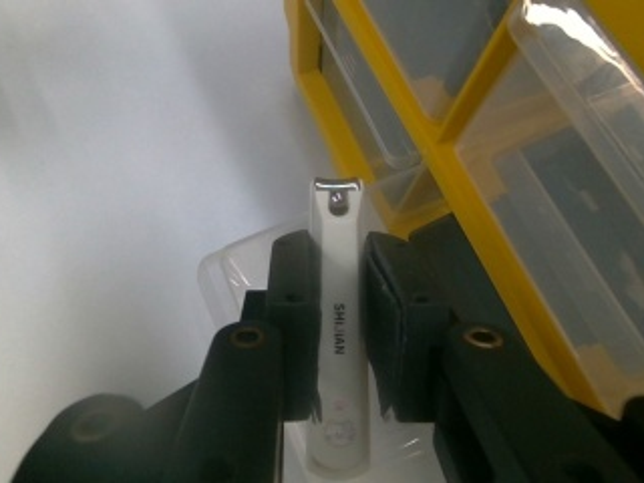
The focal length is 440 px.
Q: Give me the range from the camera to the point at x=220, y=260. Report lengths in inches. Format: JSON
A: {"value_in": 6.9}
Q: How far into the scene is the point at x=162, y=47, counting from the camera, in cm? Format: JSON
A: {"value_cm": 32.8}
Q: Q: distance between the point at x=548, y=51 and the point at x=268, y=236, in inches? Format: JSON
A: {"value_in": 4.5}
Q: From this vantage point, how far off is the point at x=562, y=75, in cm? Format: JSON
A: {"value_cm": 11.9}
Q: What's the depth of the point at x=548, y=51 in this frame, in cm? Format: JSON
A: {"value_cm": 11.9}
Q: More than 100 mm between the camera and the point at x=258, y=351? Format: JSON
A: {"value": false}
